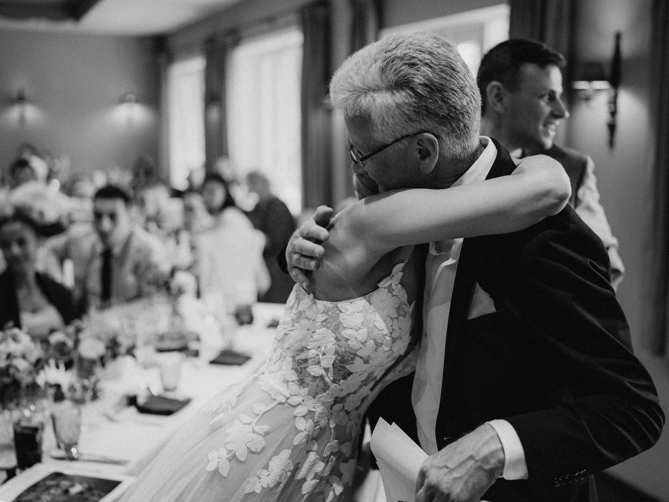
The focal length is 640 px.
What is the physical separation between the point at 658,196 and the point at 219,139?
24.8 ft

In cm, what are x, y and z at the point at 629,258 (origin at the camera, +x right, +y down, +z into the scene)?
(172, 4, 375)

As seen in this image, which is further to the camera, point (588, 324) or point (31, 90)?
point (31, 90)

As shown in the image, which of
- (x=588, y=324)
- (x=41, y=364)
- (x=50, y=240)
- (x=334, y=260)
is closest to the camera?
(x=588, y=324)

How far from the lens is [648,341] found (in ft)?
11.1

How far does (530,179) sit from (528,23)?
346 cm

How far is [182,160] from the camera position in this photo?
39.9ft

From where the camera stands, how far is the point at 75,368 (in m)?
2.28

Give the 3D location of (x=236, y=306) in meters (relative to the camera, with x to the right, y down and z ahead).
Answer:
(-0.49, 0.28, 3.21)

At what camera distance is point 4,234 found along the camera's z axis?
304 cm

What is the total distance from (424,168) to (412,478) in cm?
53

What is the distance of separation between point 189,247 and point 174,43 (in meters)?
7.96

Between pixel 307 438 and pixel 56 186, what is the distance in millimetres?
8318

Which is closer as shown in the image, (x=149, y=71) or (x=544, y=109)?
(x=544, y=109)

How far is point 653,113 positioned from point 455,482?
2.98 m

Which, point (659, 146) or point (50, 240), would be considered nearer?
point (659, 146)

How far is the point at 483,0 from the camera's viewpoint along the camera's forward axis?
16.9ft

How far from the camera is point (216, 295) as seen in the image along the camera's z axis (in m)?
3.46

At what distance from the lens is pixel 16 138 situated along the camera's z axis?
11.5 m

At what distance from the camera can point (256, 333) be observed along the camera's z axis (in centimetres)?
314

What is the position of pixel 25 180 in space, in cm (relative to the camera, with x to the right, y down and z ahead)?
(-358, -82, 736)

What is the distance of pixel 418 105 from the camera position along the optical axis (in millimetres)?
1083

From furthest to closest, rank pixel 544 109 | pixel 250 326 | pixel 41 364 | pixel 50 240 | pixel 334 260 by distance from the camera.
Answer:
1. pixel 50 240
2. pixel 250 326
3. pixel 544 109
4. pixel 41 364
5. pixel 334 260
